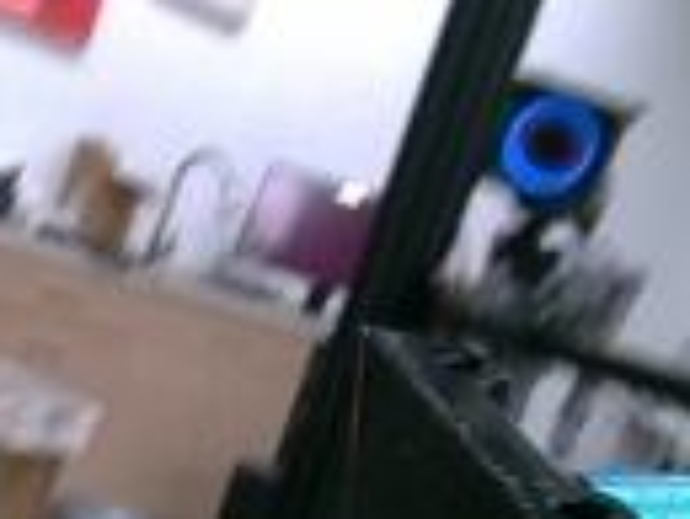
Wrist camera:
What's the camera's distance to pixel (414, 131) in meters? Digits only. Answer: 1.54
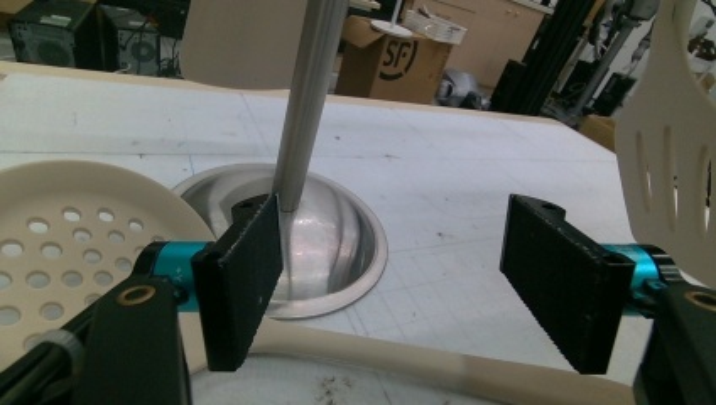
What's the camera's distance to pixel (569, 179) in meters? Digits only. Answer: 0.46
